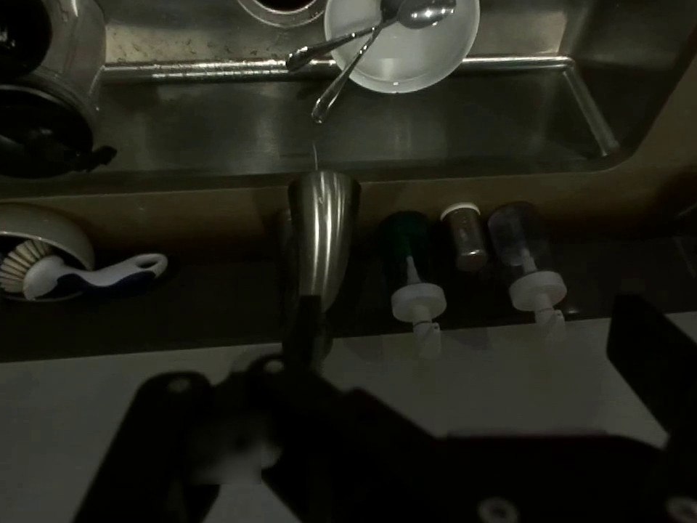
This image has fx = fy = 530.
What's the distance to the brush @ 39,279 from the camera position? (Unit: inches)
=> Looks like 21.7 inches.
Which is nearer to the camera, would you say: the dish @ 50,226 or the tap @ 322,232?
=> I'd say the tap.
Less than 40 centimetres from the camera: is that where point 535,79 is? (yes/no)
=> no
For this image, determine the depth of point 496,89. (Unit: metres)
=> Approximately 0.695 metres.
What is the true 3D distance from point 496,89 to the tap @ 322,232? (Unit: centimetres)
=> My estimate is 46.5 centimetres.
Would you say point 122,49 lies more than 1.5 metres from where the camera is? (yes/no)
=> no
